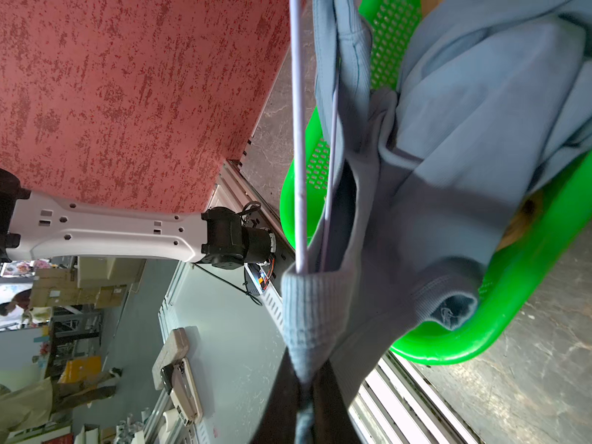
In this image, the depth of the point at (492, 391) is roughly 9.4 inches.
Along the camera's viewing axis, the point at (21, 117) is 17.9 inches out.
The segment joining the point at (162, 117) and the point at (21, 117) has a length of 8.9 inches.
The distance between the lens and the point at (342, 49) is 6.2 inches.
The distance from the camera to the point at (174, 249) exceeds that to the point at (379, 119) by 3.0 inches.
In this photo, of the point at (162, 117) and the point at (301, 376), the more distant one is the point at (162, 117).
